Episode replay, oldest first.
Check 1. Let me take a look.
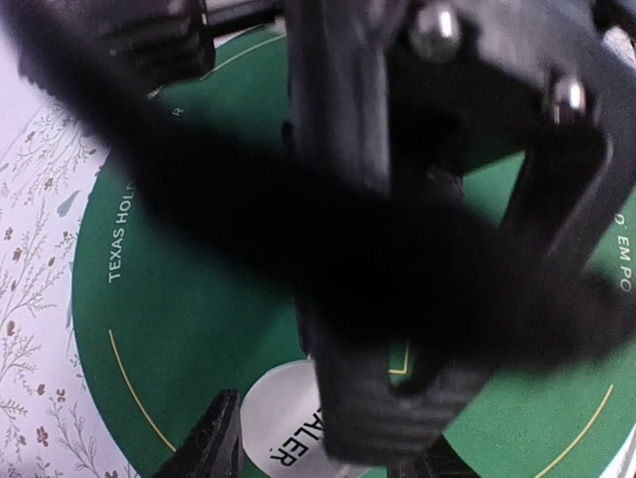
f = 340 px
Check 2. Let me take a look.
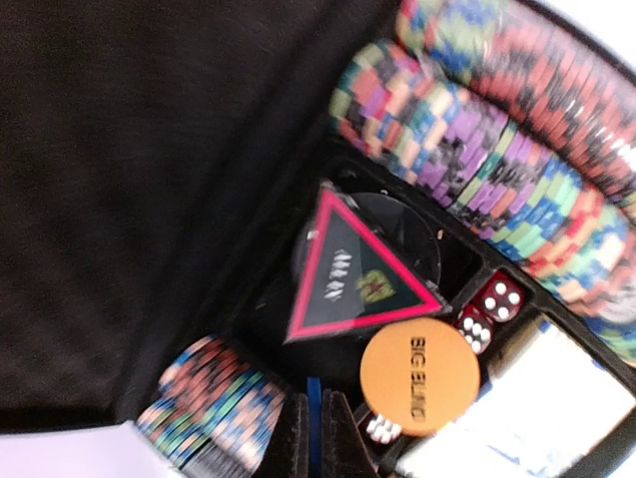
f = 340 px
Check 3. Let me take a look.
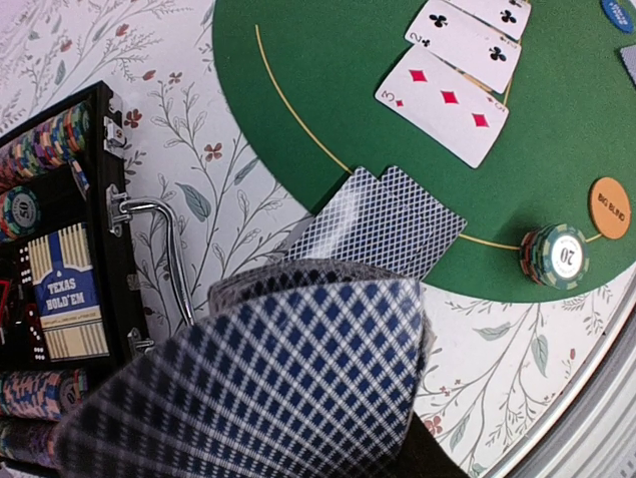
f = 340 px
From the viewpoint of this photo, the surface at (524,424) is 0.19 m away.
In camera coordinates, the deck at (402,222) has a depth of 0.20 m.
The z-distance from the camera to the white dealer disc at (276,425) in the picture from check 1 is 0.09 m.
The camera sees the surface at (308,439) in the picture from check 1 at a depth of 0.09 m.
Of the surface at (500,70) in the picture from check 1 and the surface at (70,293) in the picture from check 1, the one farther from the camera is the surface at (70,293) in the picture from check 1.
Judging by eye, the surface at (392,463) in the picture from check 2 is 0.13 m from the camera.
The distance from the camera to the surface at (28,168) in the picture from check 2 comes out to 0.08 m.
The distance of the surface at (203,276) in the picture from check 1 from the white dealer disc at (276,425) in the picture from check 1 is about 0.14 m.
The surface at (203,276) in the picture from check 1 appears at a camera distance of 0.21 m.
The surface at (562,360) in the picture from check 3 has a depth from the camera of 0.20 m.
